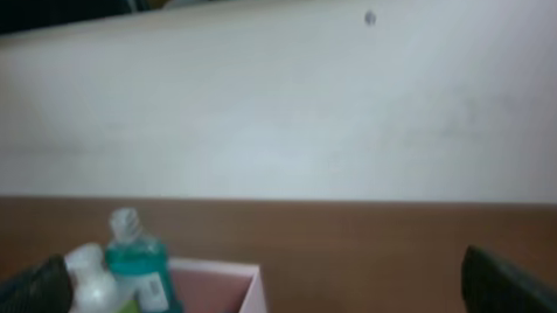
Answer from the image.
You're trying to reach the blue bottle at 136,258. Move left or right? left
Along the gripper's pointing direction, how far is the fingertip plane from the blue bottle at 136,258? 0.27 meters
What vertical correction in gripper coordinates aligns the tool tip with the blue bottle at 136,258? 0.24 meters down
